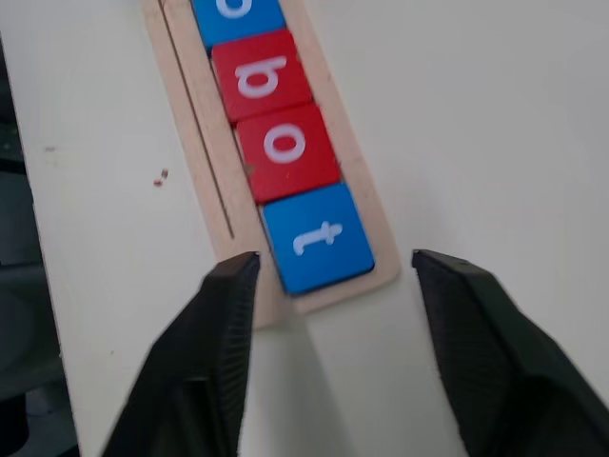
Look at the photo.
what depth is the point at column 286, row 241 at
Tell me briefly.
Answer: Depth: 13.1 cm.
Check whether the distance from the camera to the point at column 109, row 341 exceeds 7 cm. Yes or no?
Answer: yes
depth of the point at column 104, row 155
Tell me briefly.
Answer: 14.6 cm from the camera.
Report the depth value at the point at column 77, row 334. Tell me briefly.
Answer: Close to 13.6 cm.
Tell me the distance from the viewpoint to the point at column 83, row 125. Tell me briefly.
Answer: Maybe 14.7 cm.
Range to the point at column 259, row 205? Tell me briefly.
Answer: Close to 13.7 cm.
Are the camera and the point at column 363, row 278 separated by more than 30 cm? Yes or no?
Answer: no
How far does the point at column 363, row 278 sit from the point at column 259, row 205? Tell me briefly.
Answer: About 4.6 cm apart.
